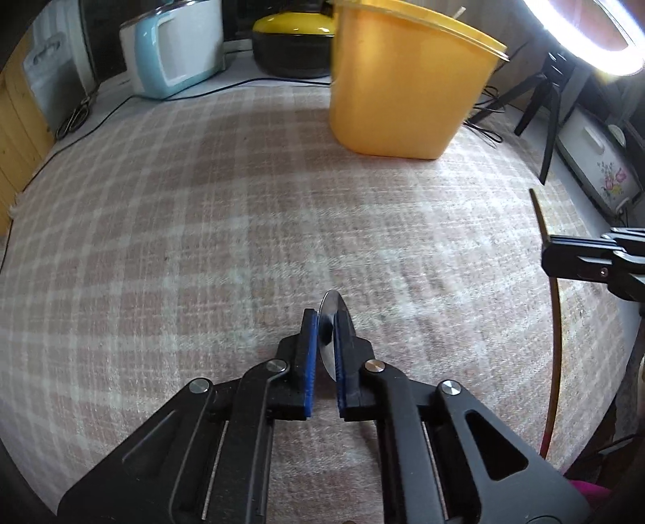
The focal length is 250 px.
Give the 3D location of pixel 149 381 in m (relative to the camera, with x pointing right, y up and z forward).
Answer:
(-0.102, -0.075, 0.105)

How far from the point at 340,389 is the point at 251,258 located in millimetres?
102

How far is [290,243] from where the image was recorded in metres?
0.158

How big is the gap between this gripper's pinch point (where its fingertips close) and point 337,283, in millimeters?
27

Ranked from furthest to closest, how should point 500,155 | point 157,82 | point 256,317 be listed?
1. point 500,155
2. point 157,82
3. point 256,317

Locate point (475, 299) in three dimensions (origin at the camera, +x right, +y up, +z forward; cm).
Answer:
(10.9, -3.2, 15.2)

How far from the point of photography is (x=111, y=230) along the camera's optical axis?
0.148 metres

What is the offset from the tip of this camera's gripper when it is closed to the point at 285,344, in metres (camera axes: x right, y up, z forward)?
(-0.015, -0.001, -0.035)

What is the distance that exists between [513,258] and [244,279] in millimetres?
219

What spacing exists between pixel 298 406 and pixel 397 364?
8.1 centimetres

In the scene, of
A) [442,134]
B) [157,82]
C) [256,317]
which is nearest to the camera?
[256,317]

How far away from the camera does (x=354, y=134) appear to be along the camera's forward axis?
0.191 metres

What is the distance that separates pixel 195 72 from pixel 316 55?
0.178 metres

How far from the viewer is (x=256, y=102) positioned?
244 mm

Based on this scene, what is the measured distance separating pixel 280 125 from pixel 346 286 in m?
0.173

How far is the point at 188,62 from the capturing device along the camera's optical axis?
0.232 metres

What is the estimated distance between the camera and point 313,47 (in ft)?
0.777

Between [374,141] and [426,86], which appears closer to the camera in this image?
[426,86]

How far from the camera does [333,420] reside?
11.0cm

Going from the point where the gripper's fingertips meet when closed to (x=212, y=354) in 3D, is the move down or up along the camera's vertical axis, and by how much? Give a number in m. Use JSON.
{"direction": "down", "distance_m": 0.021}

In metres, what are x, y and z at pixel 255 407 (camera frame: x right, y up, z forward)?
(-0.019, -0.043, 0.059)

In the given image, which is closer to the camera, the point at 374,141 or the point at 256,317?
the point at 256,317

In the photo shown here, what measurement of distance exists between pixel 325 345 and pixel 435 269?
0.317 feet

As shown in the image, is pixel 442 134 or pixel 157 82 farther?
pixel 157 82

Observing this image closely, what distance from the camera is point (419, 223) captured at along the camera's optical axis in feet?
0.586

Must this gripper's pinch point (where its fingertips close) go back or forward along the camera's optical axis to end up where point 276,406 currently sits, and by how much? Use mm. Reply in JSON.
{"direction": "back", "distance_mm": 65}

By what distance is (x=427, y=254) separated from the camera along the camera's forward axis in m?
0.166
